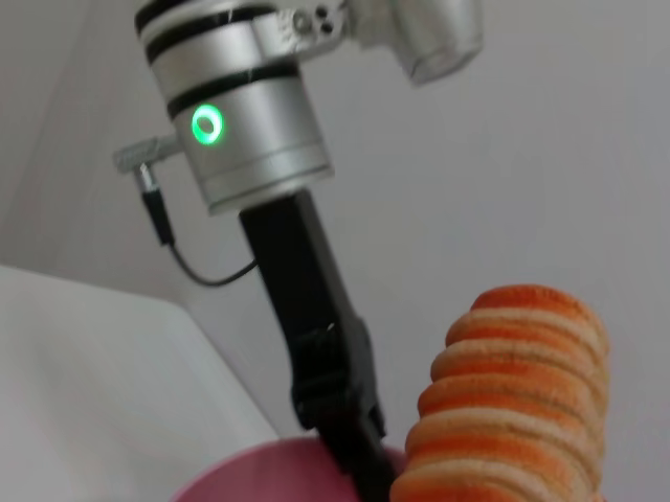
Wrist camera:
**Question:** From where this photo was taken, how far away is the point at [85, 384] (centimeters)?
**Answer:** About 53.0 cm.

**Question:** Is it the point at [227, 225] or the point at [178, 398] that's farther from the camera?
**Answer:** The point at [227, 225].

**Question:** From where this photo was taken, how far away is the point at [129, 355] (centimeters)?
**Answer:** About 61.3 cm.

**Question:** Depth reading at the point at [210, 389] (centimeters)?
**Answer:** About 62.4 cm.

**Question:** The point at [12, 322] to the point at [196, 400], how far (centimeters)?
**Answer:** About 17.6 cm.

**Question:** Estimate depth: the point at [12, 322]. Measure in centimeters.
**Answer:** About 56.8 cm.

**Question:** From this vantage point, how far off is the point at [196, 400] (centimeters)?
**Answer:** About 59.3 cm.

